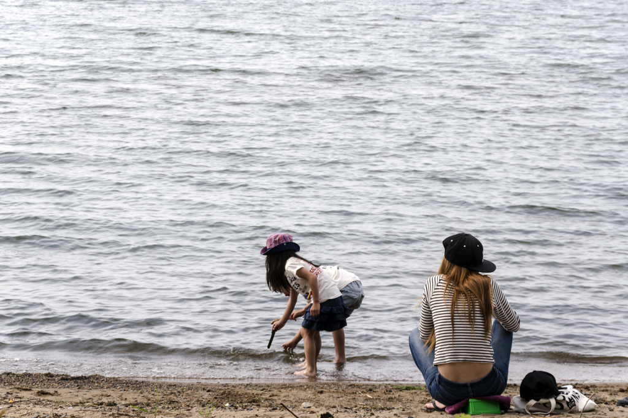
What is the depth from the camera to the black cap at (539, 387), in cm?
821.9
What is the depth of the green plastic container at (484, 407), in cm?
803.1
